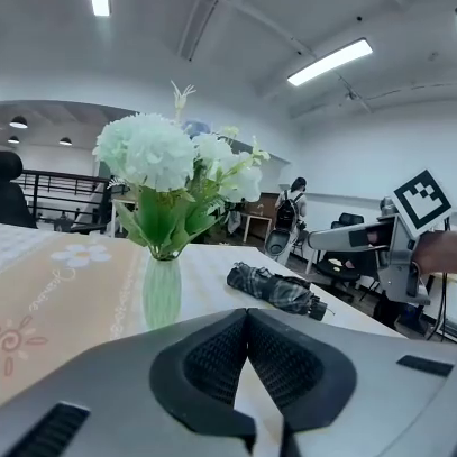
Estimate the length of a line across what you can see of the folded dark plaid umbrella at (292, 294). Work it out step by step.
True size ≈ 25.1 cm
Edge pixels: (229, 271), (327, 307)
Size in the image = √((327 - 229)² + (307 - 271)²) = 104 px
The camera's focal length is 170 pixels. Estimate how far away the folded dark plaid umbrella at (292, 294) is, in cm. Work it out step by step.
Depth = focal length · true size / size in the image = 170 · 25.1 / 104 = 41.0 cm
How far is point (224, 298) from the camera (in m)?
0.38
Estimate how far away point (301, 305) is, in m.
0.34
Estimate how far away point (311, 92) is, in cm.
267.6
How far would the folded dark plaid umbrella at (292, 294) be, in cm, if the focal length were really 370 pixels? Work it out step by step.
Depth = focal length · true size / size in the image = 370 · 25.1 / 104 = 89.3 cm
